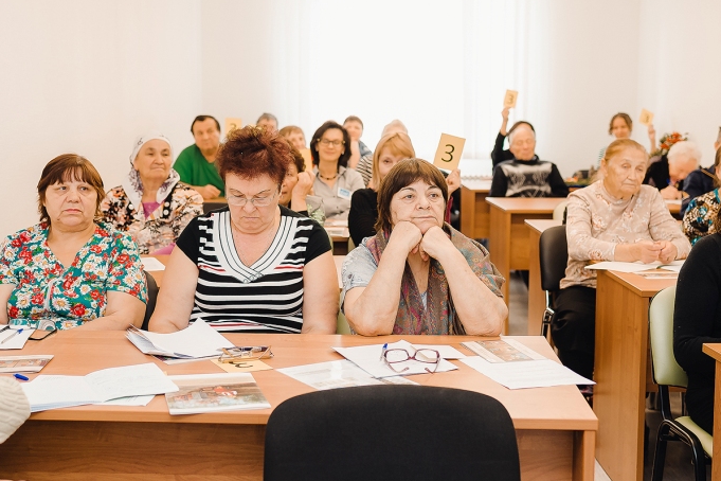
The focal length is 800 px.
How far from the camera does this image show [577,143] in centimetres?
861

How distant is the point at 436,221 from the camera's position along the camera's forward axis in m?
2.40

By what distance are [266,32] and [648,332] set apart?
20.8ft

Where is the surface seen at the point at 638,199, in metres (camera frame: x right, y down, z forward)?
(1.32, -0.19, 3.83)

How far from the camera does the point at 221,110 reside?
8.32 meters

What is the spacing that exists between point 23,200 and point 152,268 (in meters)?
0.60

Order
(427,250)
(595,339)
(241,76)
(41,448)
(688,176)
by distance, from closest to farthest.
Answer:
1. (41,448)
2. (427,250)
3. (595,339)
4. (688,176)
5. (241,76)

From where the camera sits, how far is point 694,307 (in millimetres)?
2395

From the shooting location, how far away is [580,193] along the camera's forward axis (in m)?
3.88

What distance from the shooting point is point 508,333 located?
194 inches

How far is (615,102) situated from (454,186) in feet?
14.3

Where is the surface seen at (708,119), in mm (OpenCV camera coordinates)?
(3034, -1058, 7027)

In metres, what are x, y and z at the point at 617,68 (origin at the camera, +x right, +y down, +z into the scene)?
(2.74, -1.83, 8.54)

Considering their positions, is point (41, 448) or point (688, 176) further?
point (688, 176)

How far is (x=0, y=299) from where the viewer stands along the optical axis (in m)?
2.66

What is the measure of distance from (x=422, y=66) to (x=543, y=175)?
2.54m

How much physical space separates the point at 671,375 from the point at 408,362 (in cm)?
100

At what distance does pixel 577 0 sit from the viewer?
27.6ft

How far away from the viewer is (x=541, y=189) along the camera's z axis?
6.39 meters

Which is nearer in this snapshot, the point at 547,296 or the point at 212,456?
the point at 212,456

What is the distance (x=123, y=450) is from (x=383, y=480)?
0.67 m

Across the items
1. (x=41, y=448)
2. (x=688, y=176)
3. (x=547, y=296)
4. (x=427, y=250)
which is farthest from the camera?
(x=688, y=176)

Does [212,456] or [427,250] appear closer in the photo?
[212,456]
